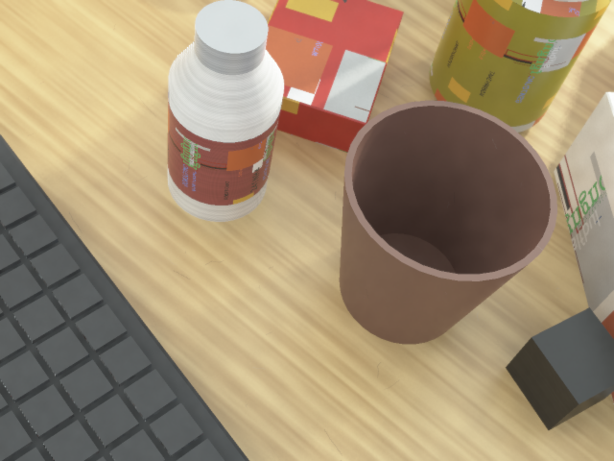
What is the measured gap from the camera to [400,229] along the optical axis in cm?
43.5

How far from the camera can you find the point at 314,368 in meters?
0.397

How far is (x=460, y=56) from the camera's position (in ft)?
1.487

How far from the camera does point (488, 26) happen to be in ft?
1.396

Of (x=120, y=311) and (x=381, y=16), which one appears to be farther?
(x=381, y=16)

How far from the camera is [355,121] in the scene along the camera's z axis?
1.452 feet

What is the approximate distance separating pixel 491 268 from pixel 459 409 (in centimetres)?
6.7

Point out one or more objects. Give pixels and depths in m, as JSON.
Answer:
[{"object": "block", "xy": [566, 368], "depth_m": 0.376}, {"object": "cup", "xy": [437, 217], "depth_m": 0.424}]

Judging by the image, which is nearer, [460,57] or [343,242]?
[343,242]

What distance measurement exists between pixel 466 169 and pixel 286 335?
0.114 metres

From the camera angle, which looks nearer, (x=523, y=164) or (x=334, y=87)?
(x=523, y=164)

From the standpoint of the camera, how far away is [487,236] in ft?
1.320

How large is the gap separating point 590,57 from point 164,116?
0.267 m

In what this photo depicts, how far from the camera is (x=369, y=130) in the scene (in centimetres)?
36.1

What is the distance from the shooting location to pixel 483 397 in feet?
1.316

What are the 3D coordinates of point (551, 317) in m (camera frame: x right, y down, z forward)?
(0.122, 0.044, 0.429)

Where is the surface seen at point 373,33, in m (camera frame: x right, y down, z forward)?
(0.037, -0.110, 0.477)

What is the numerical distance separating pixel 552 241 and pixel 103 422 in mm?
248
